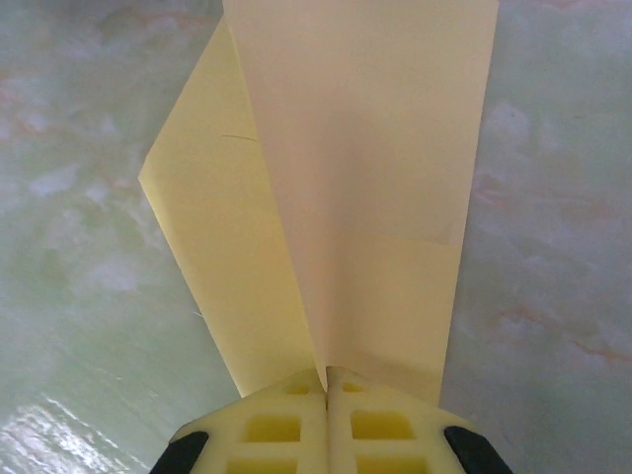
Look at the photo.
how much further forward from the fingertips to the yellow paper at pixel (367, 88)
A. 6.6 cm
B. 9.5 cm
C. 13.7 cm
A. 6.6 cm
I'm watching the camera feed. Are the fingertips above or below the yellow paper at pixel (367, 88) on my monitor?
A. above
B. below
B. below
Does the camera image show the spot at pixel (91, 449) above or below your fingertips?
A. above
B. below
B. below
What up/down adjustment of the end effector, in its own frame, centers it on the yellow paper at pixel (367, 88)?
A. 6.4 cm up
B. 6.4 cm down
A. 6.4 cm up
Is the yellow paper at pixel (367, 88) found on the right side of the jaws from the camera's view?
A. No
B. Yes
B. Yes
